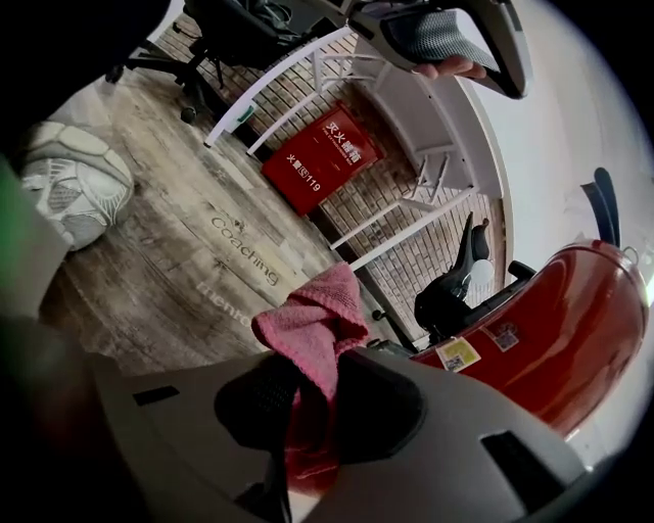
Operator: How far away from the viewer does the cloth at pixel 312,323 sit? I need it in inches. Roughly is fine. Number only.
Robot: 3
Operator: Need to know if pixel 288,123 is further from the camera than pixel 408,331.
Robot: no
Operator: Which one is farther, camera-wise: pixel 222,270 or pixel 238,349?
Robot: pixel 222,270
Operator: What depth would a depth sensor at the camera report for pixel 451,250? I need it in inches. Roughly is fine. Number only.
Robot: 42
